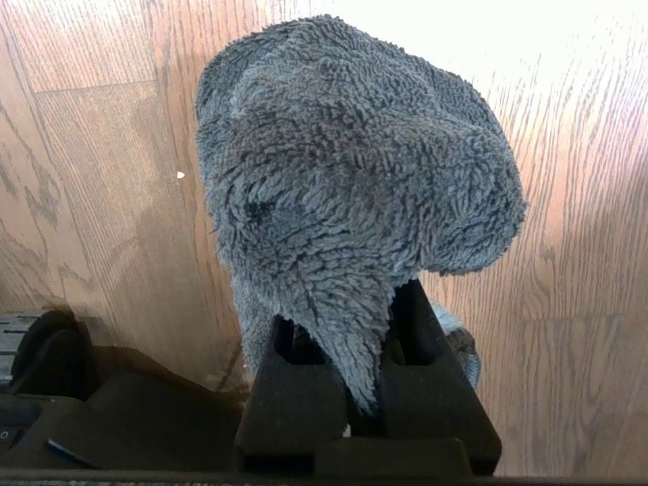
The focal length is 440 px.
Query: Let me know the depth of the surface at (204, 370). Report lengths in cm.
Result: 55.3 cm
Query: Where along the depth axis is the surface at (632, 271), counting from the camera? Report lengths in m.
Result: 0.517 m
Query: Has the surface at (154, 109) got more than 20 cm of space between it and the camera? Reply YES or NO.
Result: YES
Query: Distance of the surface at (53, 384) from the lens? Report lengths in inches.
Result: 18.0 in
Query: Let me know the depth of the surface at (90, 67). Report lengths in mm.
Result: 404 mm
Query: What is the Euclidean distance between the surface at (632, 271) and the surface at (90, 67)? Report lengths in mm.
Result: 626 mm
